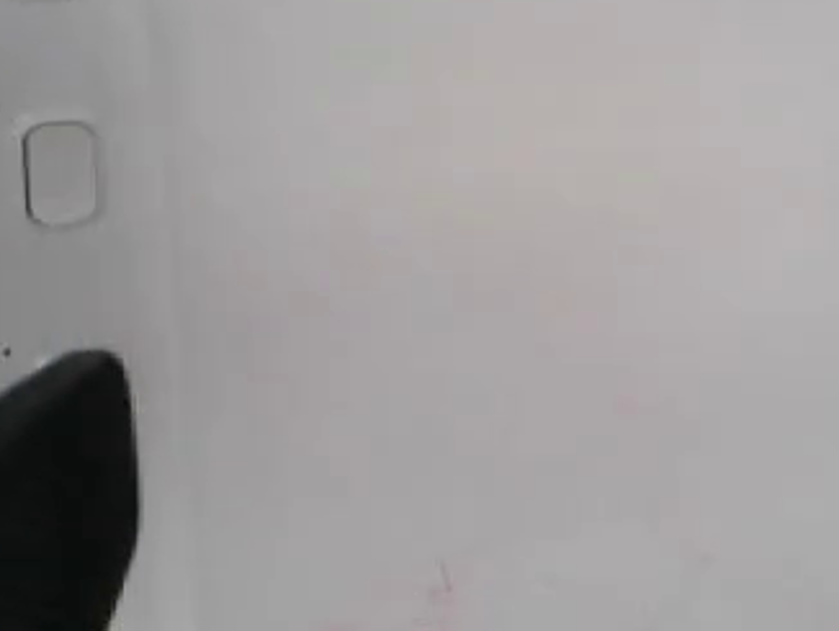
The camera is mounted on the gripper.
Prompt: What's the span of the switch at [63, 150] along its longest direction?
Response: 1.8 cm.

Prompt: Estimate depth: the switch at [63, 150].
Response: 21.8 cm.

